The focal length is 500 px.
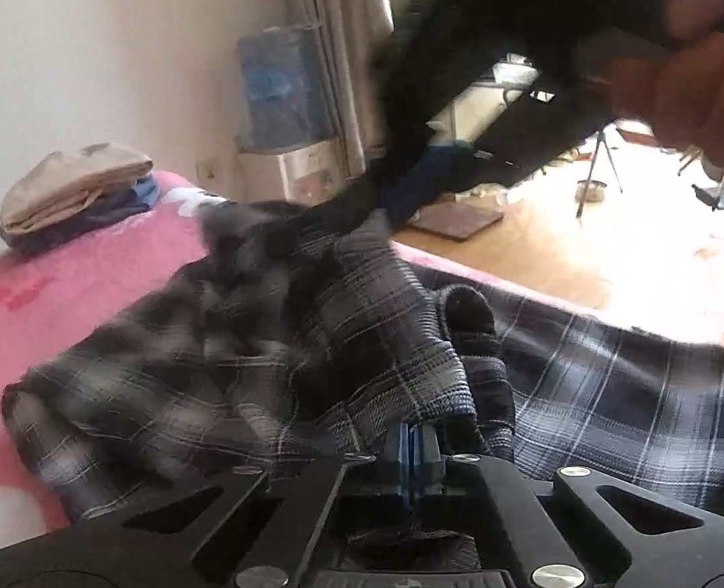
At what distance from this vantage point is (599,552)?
0.212ft

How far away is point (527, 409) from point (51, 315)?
1.450 feet

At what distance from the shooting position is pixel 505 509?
0.08 metres

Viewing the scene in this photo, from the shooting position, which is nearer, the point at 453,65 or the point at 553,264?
the point at 453,65

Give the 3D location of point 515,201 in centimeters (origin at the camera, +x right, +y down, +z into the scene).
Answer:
(56.7, -35.1, 179.5)

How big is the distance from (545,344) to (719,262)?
139.5 centimetres

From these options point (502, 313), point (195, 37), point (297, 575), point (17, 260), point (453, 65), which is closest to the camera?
point (297, 575)

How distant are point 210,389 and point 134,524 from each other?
202mm

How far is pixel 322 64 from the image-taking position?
1.45 m

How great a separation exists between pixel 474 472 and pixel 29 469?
28.5cm

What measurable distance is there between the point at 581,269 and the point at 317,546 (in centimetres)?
141.1

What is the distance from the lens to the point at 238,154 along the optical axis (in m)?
1.62

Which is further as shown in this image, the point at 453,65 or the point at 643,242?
the point at 643,242

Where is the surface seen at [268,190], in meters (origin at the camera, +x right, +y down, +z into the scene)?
(-0.306, -0.334, 1.586)

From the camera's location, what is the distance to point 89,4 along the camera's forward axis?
1129 mm

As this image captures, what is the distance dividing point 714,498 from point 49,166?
91.7 cm

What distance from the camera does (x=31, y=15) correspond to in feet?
3.35

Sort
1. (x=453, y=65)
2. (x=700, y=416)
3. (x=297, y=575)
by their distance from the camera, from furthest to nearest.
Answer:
(x=700, y=416) → (x=453, y=65) → (x=297, y=575)

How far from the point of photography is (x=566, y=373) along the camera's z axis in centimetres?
24.6

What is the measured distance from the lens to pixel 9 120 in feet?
3.58

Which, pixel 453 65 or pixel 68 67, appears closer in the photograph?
pixel 453 65

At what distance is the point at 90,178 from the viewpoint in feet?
1.97

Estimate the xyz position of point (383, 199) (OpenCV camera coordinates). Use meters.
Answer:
(0.009, -0.040, 0.208)
